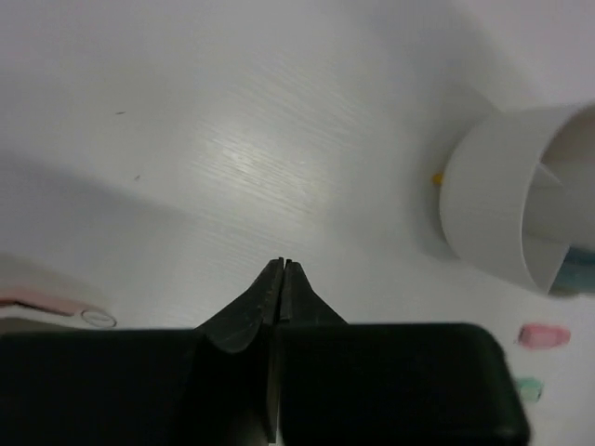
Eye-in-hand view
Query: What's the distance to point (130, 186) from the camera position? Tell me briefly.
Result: Depth: 224 millimetres.
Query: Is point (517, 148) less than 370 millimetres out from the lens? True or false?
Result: True.
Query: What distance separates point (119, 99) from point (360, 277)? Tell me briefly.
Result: Estimated: 220 millimetres.
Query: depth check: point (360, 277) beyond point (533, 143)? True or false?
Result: True.
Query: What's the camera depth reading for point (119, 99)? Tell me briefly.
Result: 213 millimetres from the camera.
